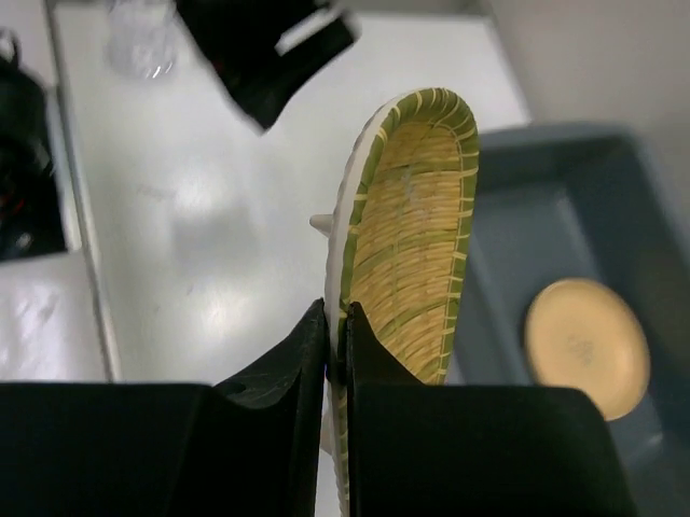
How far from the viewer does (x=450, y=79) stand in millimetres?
686

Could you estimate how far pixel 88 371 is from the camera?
412mm

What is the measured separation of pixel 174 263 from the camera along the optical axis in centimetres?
46.9

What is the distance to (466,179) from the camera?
214 mm

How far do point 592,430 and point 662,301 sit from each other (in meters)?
0.733

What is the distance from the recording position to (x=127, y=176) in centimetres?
47.7

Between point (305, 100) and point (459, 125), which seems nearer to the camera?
point (459, 125)

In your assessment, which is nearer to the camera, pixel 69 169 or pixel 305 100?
pixel 69 169

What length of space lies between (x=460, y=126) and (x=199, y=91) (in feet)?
1.463

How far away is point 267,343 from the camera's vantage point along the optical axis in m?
0.480

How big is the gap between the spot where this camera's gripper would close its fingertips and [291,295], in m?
0.362

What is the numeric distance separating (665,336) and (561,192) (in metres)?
0.267

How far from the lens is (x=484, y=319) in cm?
47.5

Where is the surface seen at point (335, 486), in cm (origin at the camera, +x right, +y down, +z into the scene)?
(-0.3, 3.7, 6.7)

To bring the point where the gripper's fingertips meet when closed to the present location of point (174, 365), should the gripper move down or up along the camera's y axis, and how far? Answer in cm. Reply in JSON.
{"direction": "down", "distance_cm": 9.7}

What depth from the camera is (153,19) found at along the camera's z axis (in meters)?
0.536

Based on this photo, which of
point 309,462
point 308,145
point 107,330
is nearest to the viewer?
point 309,462

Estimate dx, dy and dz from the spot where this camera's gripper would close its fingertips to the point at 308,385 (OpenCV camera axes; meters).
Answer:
(-0.002, 0.004, -0.072)

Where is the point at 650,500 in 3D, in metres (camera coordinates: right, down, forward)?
(0.370, 0.306, 0.523)

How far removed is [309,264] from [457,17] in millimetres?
532

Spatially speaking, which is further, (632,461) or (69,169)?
(632,461)

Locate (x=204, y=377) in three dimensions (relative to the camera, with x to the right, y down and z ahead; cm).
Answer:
(-16.0, 13.0, 44.9)

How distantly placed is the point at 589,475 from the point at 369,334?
0.265ft

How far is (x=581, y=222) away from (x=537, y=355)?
251mm

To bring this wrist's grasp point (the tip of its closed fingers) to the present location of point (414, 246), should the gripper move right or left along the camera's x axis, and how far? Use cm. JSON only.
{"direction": "right", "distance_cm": 3.5}

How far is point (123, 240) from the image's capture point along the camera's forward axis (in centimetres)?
45.8

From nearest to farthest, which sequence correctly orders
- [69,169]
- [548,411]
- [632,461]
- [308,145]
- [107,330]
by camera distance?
[548,411] < [107,330] < [69,169] < [308,145] < [632,461]
